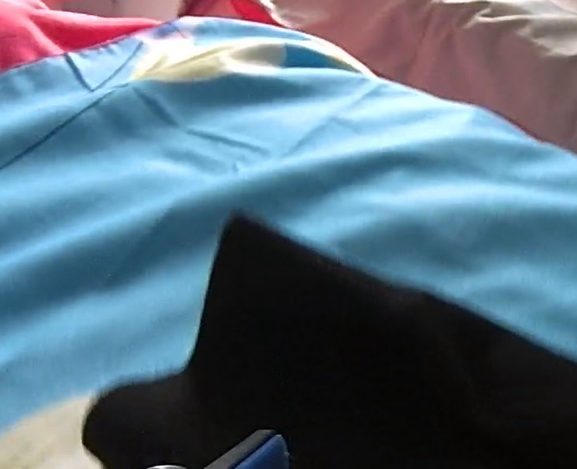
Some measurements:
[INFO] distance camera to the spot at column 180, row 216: 30 cm
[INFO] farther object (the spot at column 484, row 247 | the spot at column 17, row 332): the spot at column 484, row 247
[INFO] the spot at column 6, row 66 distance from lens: 38 cm
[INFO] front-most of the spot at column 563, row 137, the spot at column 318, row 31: the spot at column 563, row 137
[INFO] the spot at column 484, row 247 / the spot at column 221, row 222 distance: 13 cm
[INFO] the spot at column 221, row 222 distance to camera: 31 cm
